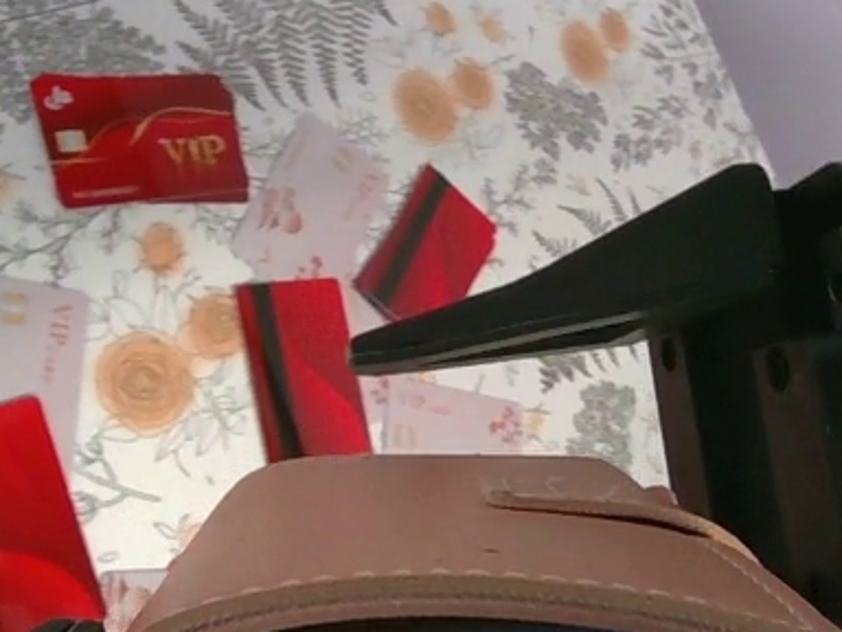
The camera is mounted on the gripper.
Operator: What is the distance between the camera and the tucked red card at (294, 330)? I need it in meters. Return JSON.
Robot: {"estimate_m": 0.420}
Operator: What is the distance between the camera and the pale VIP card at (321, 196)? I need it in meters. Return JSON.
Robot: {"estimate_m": 0.445}
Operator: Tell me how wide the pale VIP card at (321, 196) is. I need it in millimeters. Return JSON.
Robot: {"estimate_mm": 55}
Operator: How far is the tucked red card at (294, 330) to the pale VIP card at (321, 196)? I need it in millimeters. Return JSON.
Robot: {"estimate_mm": 68}
